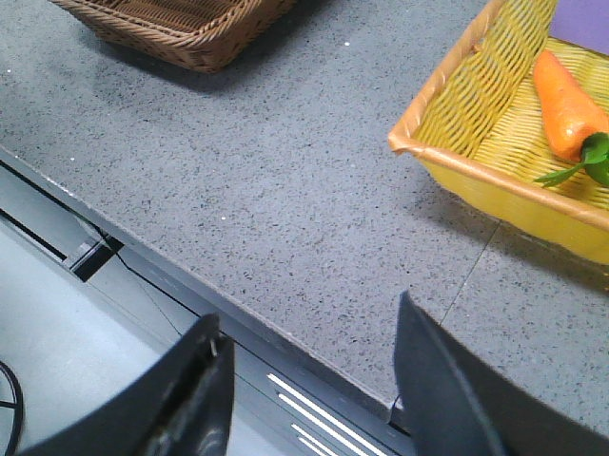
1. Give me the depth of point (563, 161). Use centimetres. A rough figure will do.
Point (563, 161) sits about 35 cm away.
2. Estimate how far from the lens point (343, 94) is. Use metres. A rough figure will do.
0.44 m from the camera.
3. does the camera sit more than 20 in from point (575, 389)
no
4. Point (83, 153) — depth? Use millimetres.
Close to 428 mm.
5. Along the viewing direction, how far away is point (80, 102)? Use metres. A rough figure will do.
0.47 m.
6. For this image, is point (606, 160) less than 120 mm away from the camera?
no
